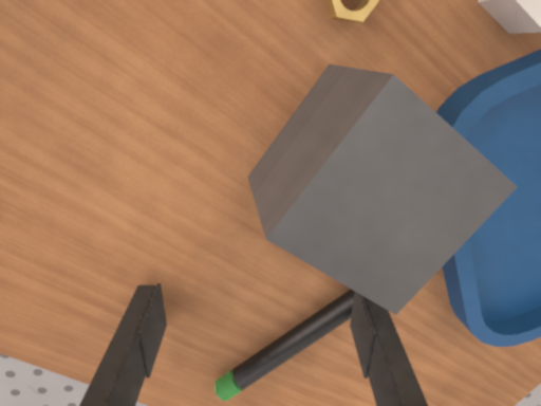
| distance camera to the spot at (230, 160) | 4.5 inches. |
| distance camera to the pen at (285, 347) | 5.4 inches. |
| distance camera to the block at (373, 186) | 3.1 inches. |
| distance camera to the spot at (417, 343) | 6.2 inches. |
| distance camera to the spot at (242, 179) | 4.6 inches. |
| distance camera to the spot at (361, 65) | 4.3 inches. |
